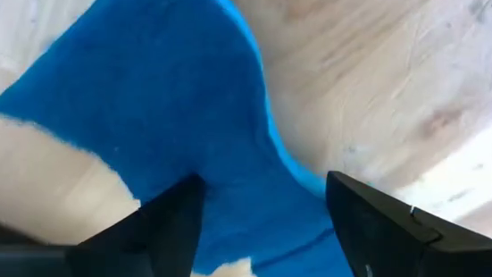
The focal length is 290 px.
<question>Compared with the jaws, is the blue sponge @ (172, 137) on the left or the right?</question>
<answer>left</answer>
